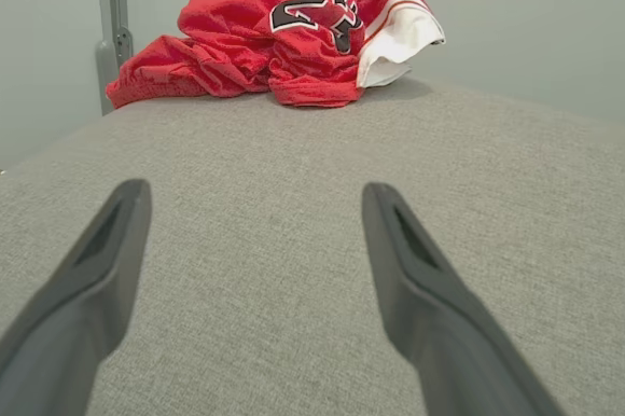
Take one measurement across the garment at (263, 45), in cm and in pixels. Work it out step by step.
Actual size ≈ 29.3 cm
Opposite edges: (124, 64), (438, 23)
Size in pixels = √((438 − 124)² + (64 − 23)²) = 317 px
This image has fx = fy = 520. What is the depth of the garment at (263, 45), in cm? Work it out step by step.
Depth = focal length × actual size ÷ size in pixels = 520 × 29.3 ÷ 317 = 48.1 cm
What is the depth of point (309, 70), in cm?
46.0
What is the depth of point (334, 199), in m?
0.341
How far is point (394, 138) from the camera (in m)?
0.414
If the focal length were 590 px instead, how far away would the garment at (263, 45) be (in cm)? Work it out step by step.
Depth = focal length × actual size ÷ size in pixels = 590 × 29.3 ÷ 317 = 54.5 cm
